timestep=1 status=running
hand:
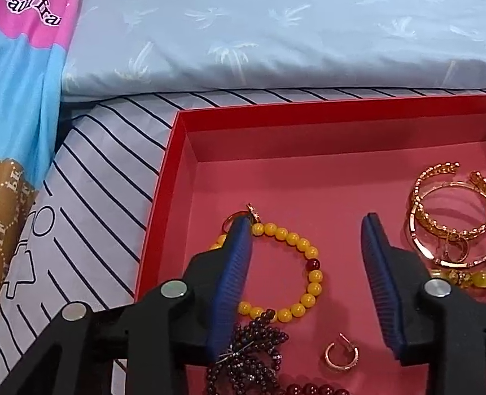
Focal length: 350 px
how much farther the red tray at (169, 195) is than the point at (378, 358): 37 millimeters.
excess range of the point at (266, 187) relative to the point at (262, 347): 61 millimeters.
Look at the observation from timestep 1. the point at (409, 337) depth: 63 millimeters.
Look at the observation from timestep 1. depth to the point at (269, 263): 198 millimeters.
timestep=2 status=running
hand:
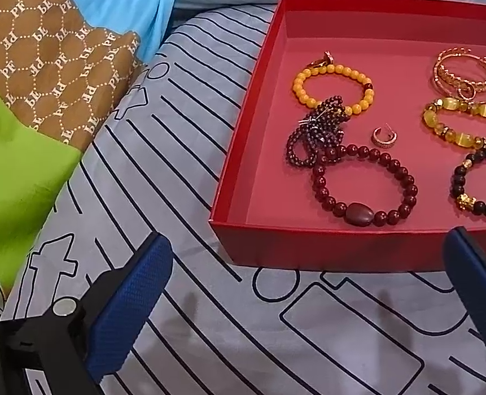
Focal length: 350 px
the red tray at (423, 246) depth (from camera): 142 millimeters.
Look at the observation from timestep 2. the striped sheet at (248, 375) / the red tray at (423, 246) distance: 107 millimeters.
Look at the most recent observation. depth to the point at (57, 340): 63 millimeters.
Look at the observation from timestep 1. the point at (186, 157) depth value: 223 millimeters.
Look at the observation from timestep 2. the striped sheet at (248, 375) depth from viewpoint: 162 millimeters.
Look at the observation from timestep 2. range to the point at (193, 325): 182 millimeters.
